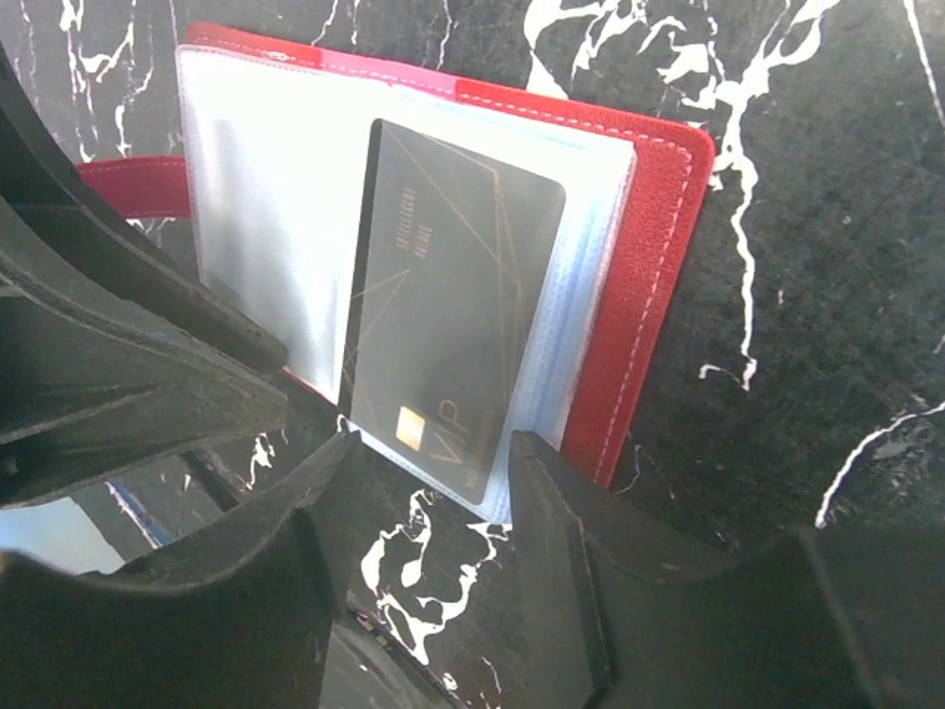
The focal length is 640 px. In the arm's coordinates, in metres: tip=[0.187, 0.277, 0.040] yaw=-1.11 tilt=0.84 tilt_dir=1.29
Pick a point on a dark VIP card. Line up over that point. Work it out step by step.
Dark VIP card: pixel (461, 213)
Spot straight below the gripper: (474, 420)
Gap right in the image ≈ -0.005 m
Gap up in the image ≈ 0.051 m
Image right, in the arm's axes = (cos(yaw), sin(yaw)) = (cos(-1.11), sin(-1.11)) = (0.445, -0.896)
Image up, in the arm's axes = (-sin(yaw), cos(yaw)) = (0.896, 0.445)
Move = gap right * image right + gap up * image up = -0.005 * (0.445, -0.896) + 0.051 * (0.896, 0.445) = (0.043, 0.027) m
New position = tip + move = (0.187, 0.277) + (0.043, 0.027) = (0.230, 0.304) m
Distance to move = sqrt(0.043^2 + 0.027^2) = 0.051 m
Already lined up (within 0.02 m)? 0.051 >= 0.02, so no
